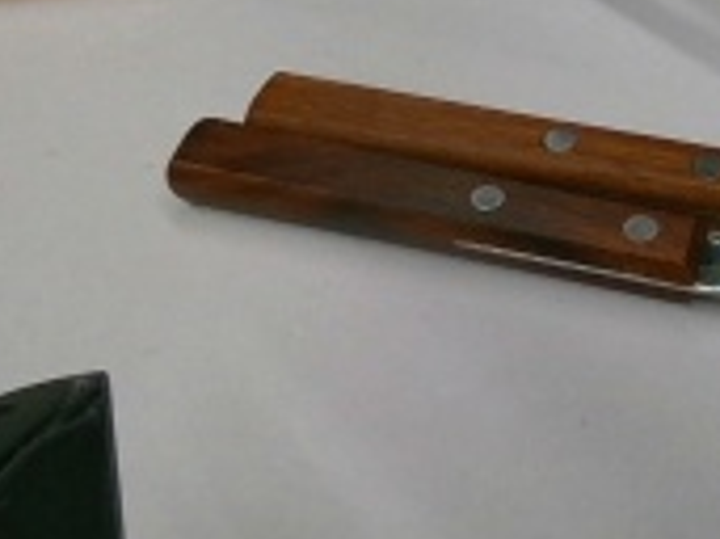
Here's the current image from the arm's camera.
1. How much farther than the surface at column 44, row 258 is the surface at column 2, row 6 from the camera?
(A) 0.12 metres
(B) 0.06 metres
(B) 0.06 metres
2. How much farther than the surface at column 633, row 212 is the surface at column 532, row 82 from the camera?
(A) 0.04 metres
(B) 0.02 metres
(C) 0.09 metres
(A) 0.04 metres
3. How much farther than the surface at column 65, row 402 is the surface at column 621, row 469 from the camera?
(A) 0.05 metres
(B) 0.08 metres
(A) 0.05 metres
